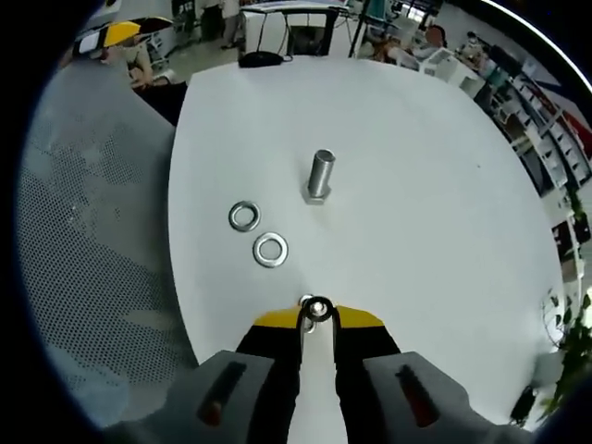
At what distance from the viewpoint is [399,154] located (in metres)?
0.28

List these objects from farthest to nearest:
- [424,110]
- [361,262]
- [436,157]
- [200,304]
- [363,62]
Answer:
[363,62] → [424,110] → [436,157] → [361,262] → [200,304]

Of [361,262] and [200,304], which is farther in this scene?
[361,262]

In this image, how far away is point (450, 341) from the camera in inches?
6.84

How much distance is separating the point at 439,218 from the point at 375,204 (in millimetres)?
111

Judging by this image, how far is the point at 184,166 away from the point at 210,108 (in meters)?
0.14

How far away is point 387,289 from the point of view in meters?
0.20

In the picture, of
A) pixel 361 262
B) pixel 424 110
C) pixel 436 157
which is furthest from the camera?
pixel 424 110

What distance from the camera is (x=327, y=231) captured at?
213mm

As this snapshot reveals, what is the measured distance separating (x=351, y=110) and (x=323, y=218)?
0.23 metres

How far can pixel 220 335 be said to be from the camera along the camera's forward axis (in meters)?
0.15

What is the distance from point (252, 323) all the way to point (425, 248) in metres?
0.22

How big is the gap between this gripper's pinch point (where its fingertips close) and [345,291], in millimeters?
68

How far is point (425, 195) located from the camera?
25.6 cm

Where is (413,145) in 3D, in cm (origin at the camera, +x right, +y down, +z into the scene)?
(18.6, -13.7, 29.9)

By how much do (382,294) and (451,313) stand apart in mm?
119

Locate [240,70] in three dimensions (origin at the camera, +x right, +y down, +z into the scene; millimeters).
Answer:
(-174, -372, 353)

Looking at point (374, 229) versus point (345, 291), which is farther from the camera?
point (374, 229)

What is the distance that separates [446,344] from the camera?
0.565 ft

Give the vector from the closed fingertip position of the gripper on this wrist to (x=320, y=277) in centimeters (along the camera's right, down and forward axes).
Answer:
(-0.1, 0.1, 6.4)

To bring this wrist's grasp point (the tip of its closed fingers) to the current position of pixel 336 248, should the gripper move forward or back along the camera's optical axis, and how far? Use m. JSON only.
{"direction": "forward", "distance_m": 0.079}

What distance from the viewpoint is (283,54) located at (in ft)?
1.36

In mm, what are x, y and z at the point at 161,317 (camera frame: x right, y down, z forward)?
(-166, 107, 151)

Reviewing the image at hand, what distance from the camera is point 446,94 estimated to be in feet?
1.62

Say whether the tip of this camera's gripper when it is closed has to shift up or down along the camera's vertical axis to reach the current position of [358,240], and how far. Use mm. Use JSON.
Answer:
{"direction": "up", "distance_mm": 35}

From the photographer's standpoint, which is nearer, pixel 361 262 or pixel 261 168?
pixel 361 262

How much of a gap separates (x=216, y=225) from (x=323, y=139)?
0.618ft
